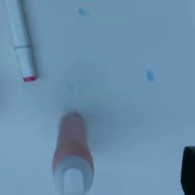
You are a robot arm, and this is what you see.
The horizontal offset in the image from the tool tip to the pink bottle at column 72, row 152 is 1.1 cm left.
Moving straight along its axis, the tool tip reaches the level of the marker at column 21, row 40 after 15.7 cm.
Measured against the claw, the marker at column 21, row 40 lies left.
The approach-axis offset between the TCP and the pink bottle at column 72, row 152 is 6.1 cm.
